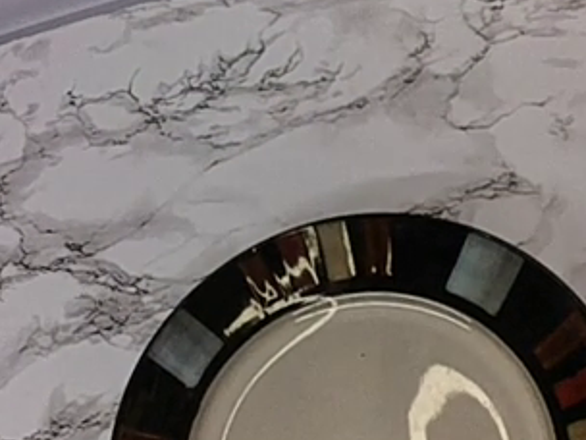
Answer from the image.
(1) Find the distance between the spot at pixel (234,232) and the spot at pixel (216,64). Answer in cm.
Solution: 12.0 cm
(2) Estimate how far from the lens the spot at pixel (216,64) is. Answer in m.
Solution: 0.412 m
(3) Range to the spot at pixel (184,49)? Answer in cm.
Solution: 42.7 cm
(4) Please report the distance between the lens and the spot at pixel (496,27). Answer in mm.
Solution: 358 mm
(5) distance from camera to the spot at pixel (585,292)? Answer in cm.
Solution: 28.3 cm
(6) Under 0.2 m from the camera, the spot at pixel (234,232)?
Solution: no
